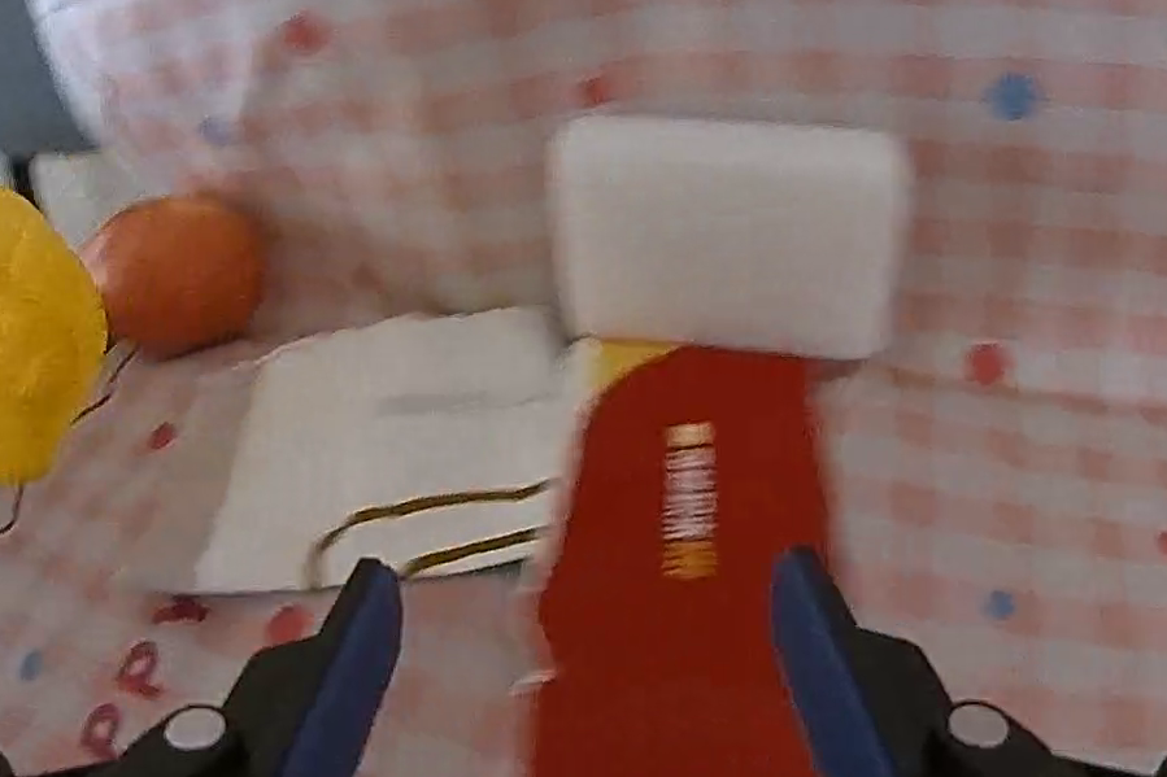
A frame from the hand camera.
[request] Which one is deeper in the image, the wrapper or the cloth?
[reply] cloth
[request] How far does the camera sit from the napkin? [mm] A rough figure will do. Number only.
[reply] 247
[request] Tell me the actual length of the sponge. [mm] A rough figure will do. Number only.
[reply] 107
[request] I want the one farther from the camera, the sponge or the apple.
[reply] apple
